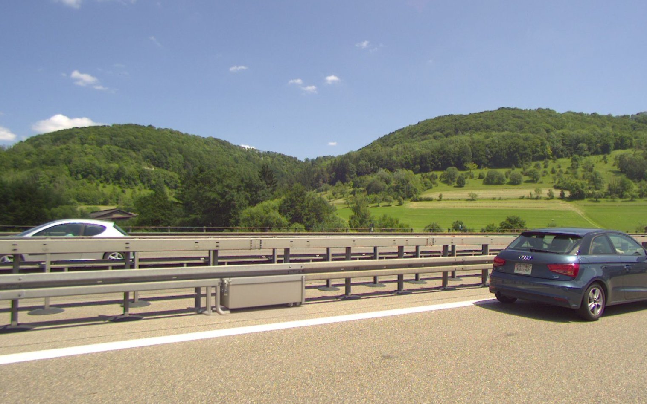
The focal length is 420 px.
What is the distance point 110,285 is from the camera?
5.78 metres

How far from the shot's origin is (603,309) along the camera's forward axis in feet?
22.9

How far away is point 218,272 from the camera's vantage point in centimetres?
663

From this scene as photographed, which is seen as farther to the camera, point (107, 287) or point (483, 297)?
point (483, 297)

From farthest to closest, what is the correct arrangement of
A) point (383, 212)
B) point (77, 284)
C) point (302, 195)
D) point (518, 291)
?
point (383, 212) → point (302, 195) → point (518, 291) → point (77, 284)

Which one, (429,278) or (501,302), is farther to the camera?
(429,278)

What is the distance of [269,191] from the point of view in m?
73.9

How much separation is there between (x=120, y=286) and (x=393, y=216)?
72.1 metres

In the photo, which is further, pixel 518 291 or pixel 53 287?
pixel 518 291

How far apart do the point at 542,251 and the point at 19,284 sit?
7.34 metres

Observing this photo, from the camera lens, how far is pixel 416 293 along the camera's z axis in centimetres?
854

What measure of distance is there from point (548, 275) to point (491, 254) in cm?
89

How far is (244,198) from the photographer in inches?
2899

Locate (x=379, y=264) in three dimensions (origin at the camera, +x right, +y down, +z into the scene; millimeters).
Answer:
(1096, 1187, 8272)

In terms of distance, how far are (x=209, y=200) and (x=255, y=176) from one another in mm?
9518

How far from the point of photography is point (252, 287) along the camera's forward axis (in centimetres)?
914

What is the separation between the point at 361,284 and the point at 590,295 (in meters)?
4.53

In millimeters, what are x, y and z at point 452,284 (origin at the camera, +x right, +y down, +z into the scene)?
(2993, 1852, 9706)

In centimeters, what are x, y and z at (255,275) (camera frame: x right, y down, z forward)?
(-111, 116, 684)

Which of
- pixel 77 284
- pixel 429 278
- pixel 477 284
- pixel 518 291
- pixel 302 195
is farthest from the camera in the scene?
pixel 302 195

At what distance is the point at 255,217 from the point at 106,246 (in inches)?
2326

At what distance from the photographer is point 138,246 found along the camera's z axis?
621 cm

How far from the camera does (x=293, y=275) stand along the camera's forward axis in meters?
7.21
